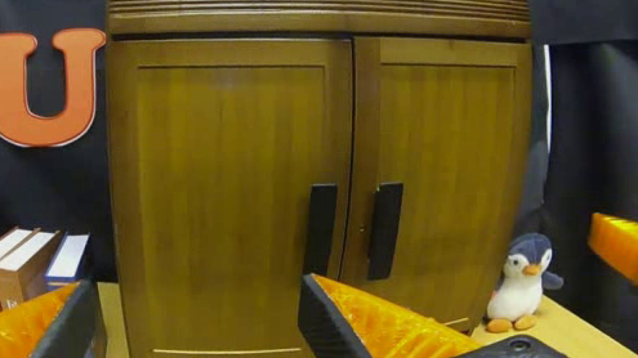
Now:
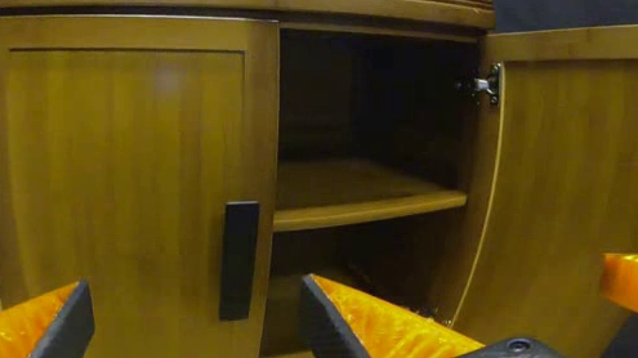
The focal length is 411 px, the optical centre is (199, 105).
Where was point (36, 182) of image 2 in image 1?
[159, 173]
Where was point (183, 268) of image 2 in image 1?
[275, 243]
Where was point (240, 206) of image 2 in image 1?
[322, 188]
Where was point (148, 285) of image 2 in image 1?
[246, 257]
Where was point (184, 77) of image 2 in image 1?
[278, 89]
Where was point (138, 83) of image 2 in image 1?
[242, 93]
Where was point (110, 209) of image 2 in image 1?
[219, 194]
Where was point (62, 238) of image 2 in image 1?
[178, 219]
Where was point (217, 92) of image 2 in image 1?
[304, 99]
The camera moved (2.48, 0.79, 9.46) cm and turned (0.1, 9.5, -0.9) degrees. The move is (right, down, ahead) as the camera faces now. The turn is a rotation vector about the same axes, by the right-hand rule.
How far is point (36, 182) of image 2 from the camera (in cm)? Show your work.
In image 1: (159, 173)
Lens distortion: too large to triangulate
Estimated depth ≈ 33.3 cm
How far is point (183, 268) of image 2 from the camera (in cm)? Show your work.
In image 1: (275, 243)
Lens distortion: too large to triangulate
Estimated depth ≈ 36.1 cm
